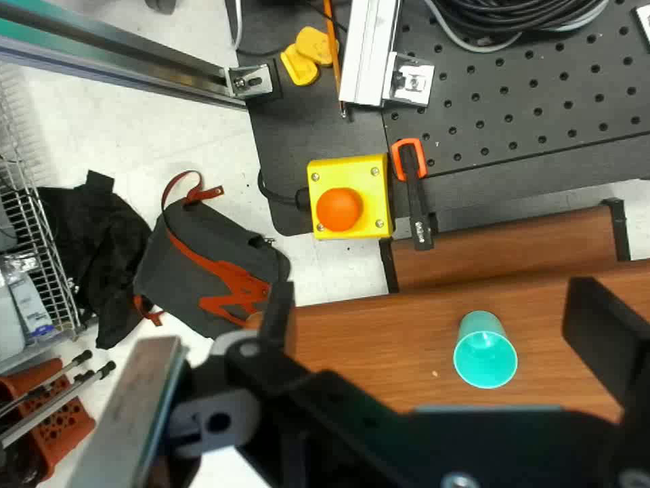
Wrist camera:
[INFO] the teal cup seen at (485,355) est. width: 4.8 centimetres
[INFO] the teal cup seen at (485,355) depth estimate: 41.0 centimetres
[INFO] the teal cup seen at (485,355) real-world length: 6.9 centimetres
